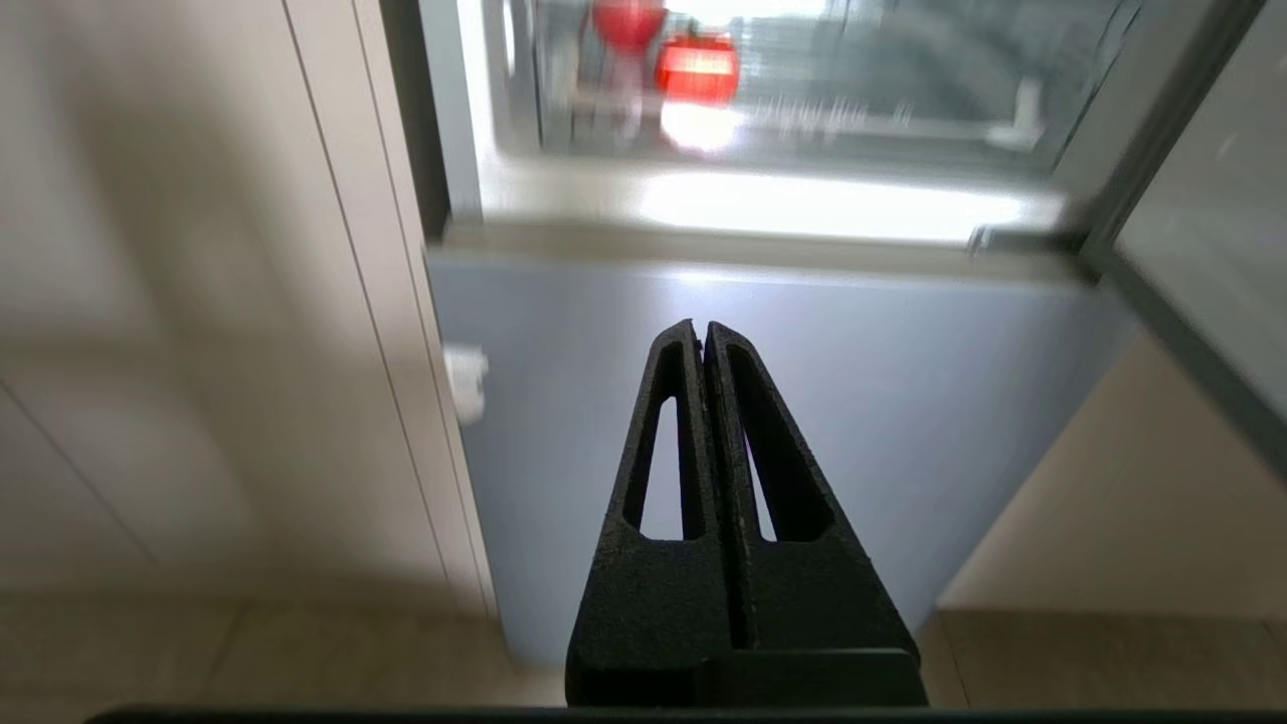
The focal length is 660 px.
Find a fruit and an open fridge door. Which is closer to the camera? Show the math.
Fruit: at (697, 67), depth ≈ 57.5 cm
Open fridge door: at (1206, 250), depth ≈ 43.4 cm
Depths: 43.4 < 57.5
Closer: open fridge door
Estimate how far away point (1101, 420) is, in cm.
76.4
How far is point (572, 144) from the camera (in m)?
0.554
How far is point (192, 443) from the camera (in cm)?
81.5
